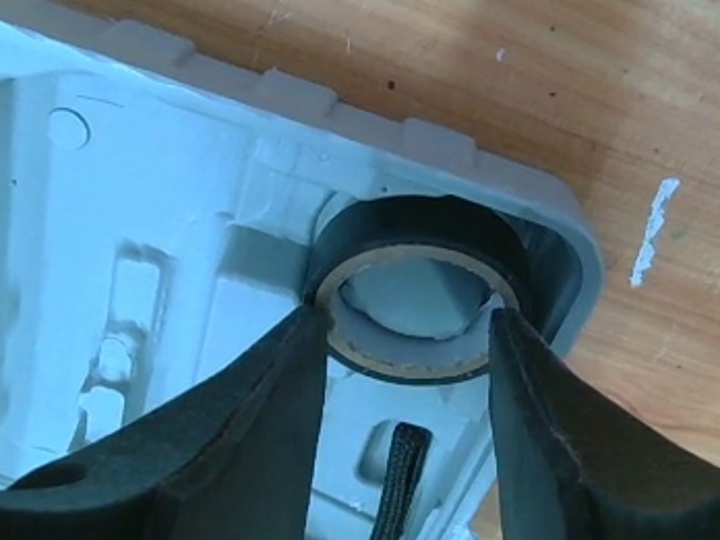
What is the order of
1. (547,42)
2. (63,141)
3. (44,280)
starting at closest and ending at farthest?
1. (547,42)
2. (63,141)
3. (44,280)

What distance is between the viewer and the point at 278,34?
0.143 metres

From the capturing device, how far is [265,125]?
4.99 inches

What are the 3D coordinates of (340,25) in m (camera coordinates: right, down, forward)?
(-0.003, -0.043, 0.140)

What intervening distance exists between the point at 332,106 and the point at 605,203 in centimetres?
5.7

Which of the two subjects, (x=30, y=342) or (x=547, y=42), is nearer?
(x=547, y=42)

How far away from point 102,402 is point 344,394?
5.4 centimetres

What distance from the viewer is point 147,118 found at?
0.500ft

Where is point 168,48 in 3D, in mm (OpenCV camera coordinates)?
(-31, -36, 133)

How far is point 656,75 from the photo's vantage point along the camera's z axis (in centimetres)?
13.5

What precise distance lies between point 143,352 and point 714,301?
0.123 m

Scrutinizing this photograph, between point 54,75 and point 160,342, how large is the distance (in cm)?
6.1

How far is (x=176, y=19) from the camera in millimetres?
145

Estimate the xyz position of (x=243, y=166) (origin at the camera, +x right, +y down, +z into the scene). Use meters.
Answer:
(-0.022, -0.020, 0.153)

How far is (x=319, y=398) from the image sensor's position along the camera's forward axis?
0.468 ft

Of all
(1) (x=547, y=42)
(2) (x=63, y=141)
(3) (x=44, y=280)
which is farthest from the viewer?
(3) (x=44, y=280)

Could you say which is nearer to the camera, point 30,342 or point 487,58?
point 487,58

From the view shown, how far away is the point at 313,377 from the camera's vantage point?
136mm

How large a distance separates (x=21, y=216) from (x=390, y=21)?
3.43 inches

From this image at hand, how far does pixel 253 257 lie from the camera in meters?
0.157

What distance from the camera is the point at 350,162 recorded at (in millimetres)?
130

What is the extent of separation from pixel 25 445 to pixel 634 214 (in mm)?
160

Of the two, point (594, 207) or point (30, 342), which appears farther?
point (30, 342)
